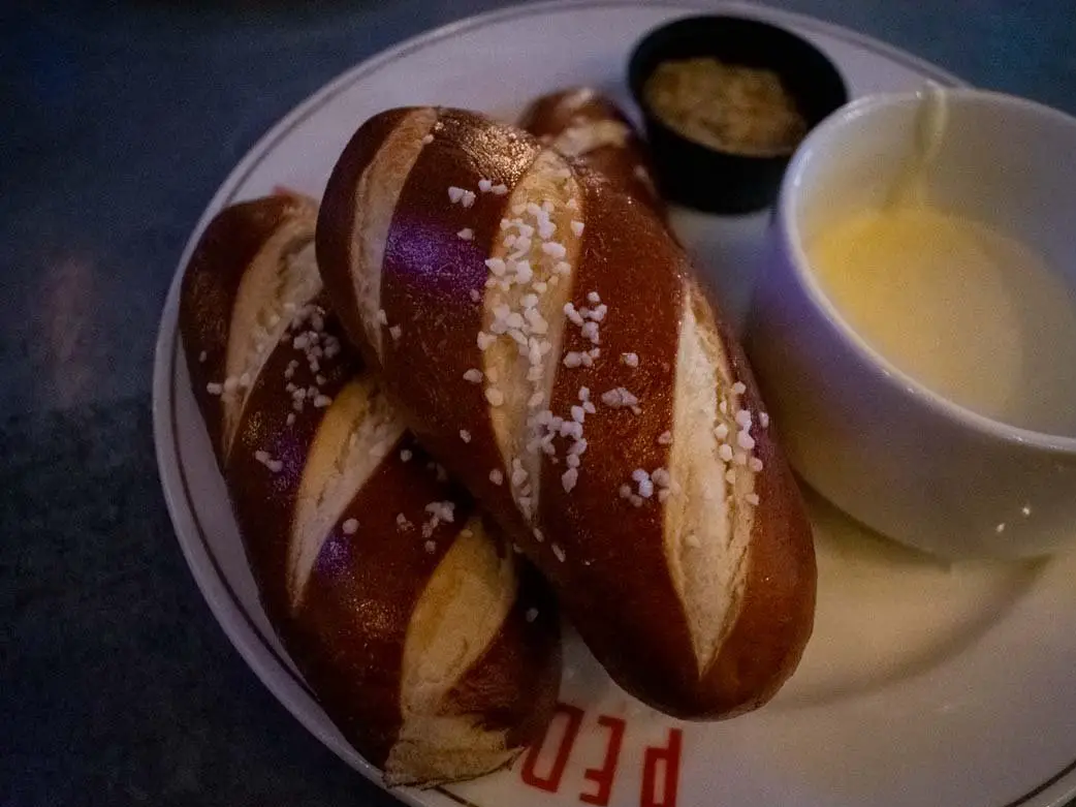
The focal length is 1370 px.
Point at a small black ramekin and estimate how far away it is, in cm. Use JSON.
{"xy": [710, 163], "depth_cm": 31.4}
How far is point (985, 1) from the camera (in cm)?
42.3
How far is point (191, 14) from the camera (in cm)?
37.9
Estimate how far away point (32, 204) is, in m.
0.334
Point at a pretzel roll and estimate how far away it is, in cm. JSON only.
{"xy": [575, 401], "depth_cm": 24.0}
